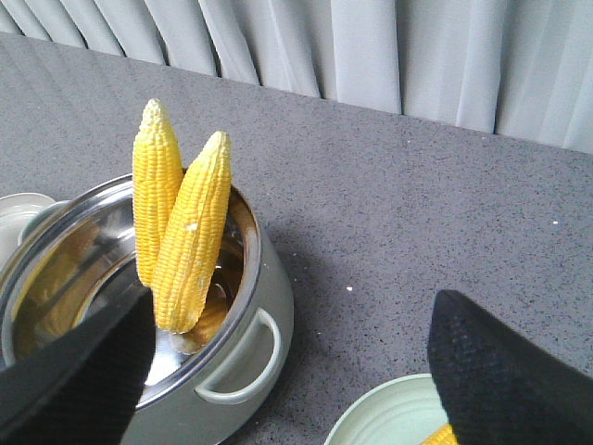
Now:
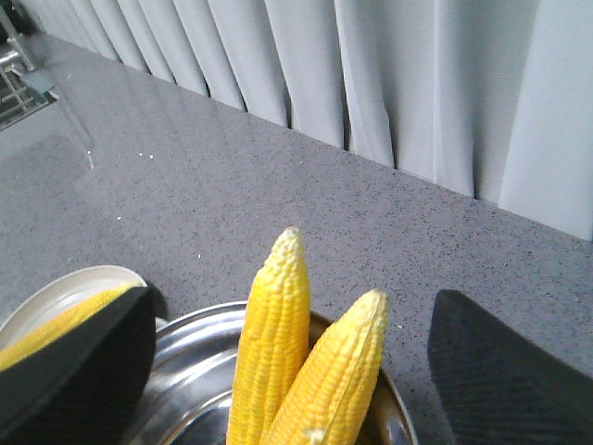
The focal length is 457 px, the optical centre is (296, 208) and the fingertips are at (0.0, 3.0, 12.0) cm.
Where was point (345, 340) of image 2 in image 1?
[203, 164]
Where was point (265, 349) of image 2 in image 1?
[150, 186]
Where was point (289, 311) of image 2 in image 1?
[162, 156]
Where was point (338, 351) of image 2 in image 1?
[199, 172]
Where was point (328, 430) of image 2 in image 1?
[199, 222]
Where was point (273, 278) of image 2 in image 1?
[147, 135]
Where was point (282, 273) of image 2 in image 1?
[152, 131]
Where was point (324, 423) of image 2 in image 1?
[196, 218]
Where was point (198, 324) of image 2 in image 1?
[104, 193]
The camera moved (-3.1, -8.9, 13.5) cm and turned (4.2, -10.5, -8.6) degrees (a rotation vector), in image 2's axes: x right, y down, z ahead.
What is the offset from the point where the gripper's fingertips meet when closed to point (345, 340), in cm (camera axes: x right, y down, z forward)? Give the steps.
In image 1: (203, 164)
Lens distortion: small
Corrected for the turn = (203, 164) rotated by (-4.2, 10.5, 8.6) degrees = (293, 191)
Disparity in y = 191 − 340 = -149 px
Pixels from centre = 191 − 208 = -17 px
Depth = (focal length × move down − pixels from centre × move ahead) / disparity = (457 × (-8.9) − (-17) × 13.5) / (-149) = (-4067.3 − (-229.5)) / (-149) = -3837.8 / (-149) = 25.8 cm
Right of the camera = (x − centre x) × depth / focal length = (345 − 296) × 25.8 / 457 = 2.8 cm
Down from the camera = (y − centre y) × depth / focal length = (340 − 208) × 25.8 / 457 = 7.5 cm
From the fingertips = (right, down, depth) − fingertips = (2.8, 7.5, 25.8) − (0.0, 3.0, 12.0) = (2.8, 4.5, 13.8) cm
If I closed now, would that point be between the fingertips? no
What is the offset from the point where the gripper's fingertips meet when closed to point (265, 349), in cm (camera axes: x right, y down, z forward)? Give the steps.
In image 1: (150, 186)
Lens distortion: small
Corrected for the turn = (150, 186) rotated by (-4.2, 10.5, 8.6) degrees = (240, 205)
Disparity in y = 205 − 349 = -144 px
Pixels from centre = 205 − 208 = -3 px
Depth = (focal length × move down − pixels from centre × move ahead) / disparity = (457 × (-8.9) − (-3) × 13.5) / (-144) = (-4067.3 − (-40.5)) / (-144) = -4026.8 / (-144) = 28.0 cm
Right of the camera = (x − centre x) × depth / focal length = (265 − 296) × 28.0 / 457 = -1.9 cm
Down from the camera = (y − centre y) × depth / focal length = (349 − 208) × 28.0 / 457 = 8.6 cm
From the fingertips = (right, down, depth) − fingertips = (-1.9, 8.6, 28.0) − (0.0, 3.0, 12.0) = (-1.9, 5.6, 16.0) cm
If I closed now, would that point be between the fingertips? no
